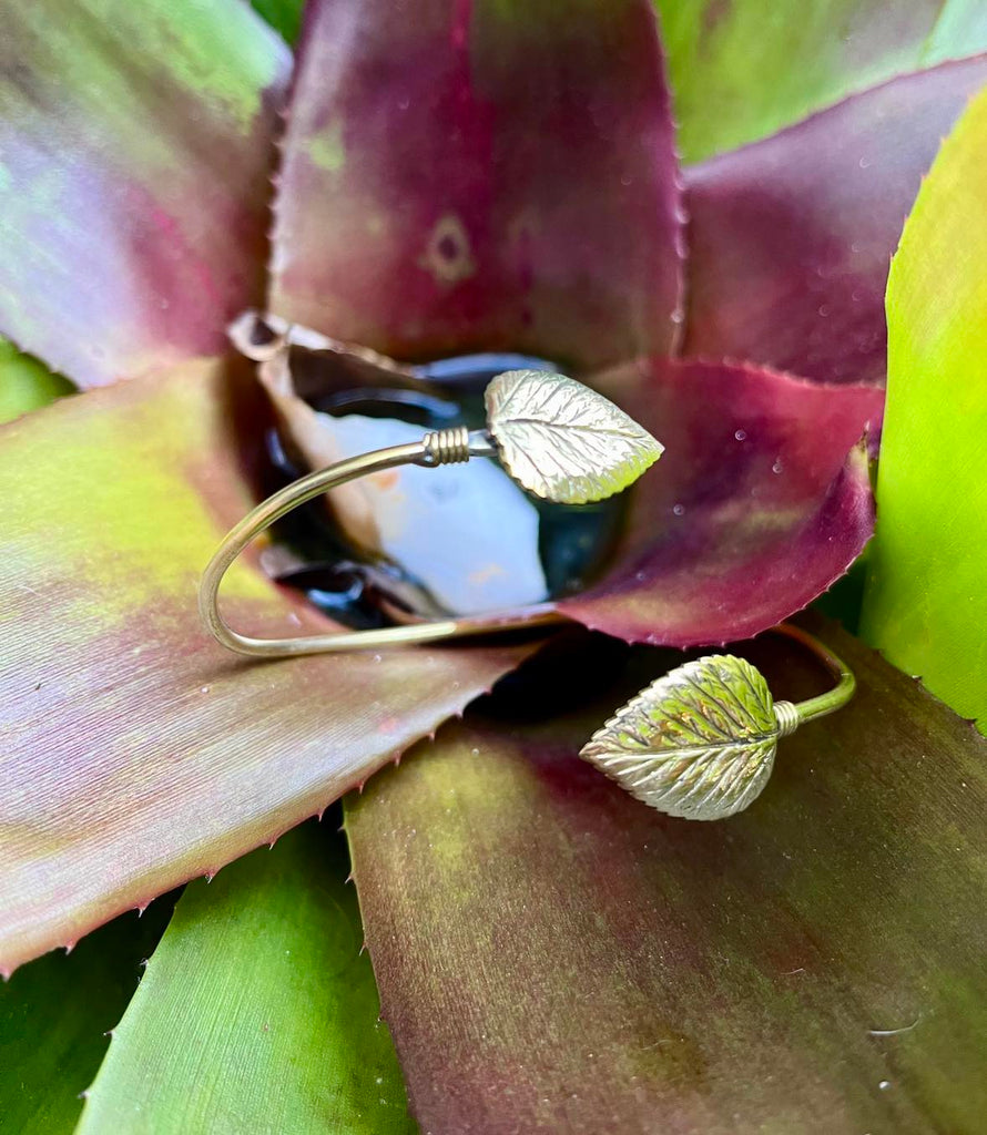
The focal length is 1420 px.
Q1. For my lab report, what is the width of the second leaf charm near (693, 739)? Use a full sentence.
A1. The real-world width of the second leaf charm near (693, 739) is close to 0.015 m.

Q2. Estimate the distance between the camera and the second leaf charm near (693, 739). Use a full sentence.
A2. Along the camera's viewing axis, the second leaf charm near (693, 739) is 0.136 m out.

